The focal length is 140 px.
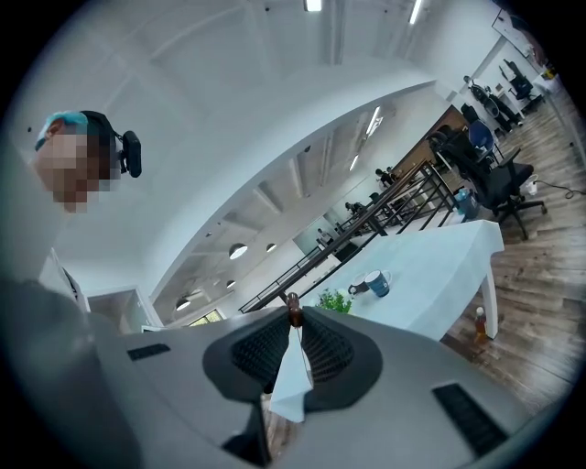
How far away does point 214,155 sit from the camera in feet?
5.53

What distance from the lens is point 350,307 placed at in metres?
0.43

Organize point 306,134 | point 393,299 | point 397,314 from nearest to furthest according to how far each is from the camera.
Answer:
point 397,314 → point 393,299 → point 306,134

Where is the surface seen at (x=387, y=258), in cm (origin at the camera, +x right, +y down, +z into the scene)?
(55.1, 13.1, 72.5)

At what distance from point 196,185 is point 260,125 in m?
1.26

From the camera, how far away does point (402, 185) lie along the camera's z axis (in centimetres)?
135.7

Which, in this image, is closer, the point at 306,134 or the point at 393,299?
the point at 393,299

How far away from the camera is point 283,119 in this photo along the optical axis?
1605mm

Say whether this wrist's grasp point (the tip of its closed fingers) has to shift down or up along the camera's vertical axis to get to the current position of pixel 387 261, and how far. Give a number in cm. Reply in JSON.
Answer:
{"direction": "down", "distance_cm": 8.9}

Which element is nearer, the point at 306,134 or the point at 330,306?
the point at 330,306

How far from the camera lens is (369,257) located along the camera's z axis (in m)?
0.96

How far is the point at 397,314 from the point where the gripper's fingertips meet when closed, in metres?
0.46

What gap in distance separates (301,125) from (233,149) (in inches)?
38.77

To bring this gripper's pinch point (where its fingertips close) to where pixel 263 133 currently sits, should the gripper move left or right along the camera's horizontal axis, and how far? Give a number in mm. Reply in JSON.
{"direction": "left", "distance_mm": 424}

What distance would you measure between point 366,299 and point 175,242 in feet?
7.71

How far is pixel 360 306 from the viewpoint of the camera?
549 millimetres

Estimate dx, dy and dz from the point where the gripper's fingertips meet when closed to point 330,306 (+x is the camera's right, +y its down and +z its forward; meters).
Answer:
(0.139, 0.200, 0.356)

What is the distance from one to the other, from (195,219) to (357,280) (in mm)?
1975

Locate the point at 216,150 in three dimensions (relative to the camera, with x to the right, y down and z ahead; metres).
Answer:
(-1.150, -1.268, 1.687)

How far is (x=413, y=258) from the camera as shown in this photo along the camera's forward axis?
52.4cm

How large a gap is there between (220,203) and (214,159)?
2.408ft

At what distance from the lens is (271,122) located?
5.327ft

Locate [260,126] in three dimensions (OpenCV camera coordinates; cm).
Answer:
(-48.6, -156.5, 163.7)

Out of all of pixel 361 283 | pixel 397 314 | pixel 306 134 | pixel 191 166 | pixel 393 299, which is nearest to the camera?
pixel 397 314

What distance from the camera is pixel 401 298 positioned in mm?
398

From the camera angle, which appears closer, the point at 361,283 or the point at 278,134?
the point at 361,283

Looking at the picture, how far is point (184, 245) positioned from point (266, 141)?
1792 millimetres
